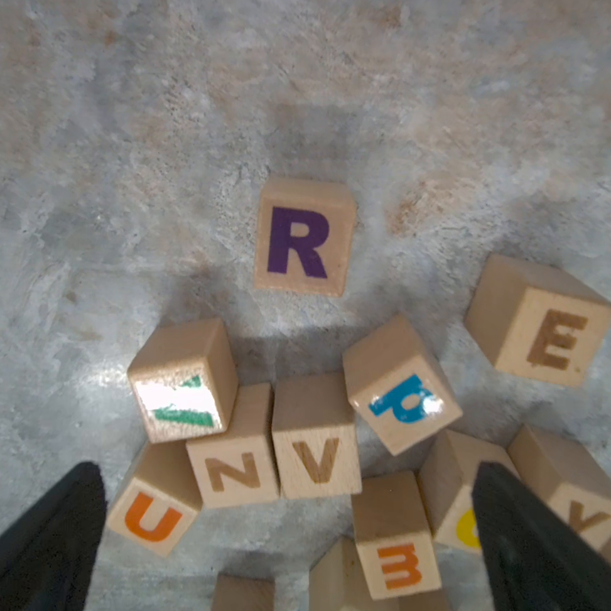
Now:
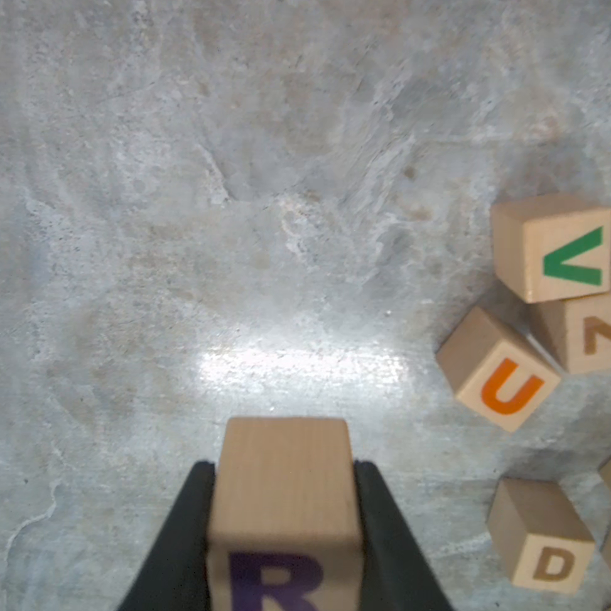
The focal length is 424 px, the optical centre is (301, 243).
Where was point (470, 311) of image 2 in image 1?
hidden
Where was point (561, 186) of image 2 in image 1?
[220, 314]
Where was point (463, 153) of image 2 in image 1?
[119, 281]
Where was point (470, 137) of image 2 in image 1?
[123, 267]
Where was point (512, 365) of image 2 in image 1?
[147, 498]
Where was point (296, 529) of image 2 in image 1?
out of view
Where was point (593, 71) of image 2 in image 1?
[229, 210]
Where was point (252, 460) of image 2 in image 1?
moved
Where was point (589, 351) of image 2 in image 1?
[217, 489]
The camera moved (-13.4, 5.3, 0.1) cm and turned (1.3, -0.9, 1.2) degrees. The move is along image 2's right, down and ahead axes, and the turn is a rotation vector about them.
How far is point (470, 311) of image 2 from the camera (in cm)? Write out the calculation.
Match in image 1: hidden, so can't triangulate
Depth ≈ 18.5 cm
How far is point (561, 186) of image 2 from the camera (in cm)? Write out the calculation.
Match in image 1: (220, 314)
Lens distortion: small
Corrected for the turn = (220, 314) rotated by (-1.3, 0.9, -1.2) degrees = (228, 325)
Disparity in x = 228 - 561 = -333 px
Pixels from centre = 228 - 301 = -73 px
Depth = (focal length * move right - pixels from centre * move ahead) / disparity = (424 * (-13.4) - (-73) * 0.1) / (-333) = (-5681.6 - (-7.3)) / (-333) = -5674.3 / (-333) = 17.0 cm
